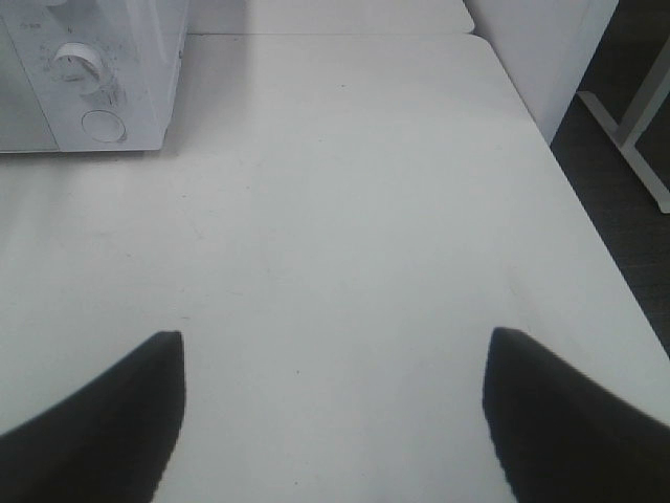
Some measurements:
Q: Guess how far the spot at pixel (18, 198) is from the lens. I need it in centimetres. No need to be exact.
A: 47 centimetres.
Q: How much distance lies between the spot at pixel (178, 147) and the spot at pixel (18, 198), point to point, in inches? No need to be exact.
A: 6 inches.
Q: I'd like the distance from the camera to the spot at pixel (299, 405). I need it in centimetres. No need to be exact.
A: 36 centimetres.
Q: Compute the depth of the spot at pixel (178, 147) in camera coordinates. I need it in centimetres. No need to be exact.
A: 53 centimetres.
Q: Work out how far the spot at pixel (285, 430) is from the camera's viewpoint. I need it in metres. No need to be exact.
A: 0.35 metres.
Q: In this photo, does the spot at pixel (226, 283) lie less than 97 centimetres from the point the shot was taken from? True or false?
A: True.
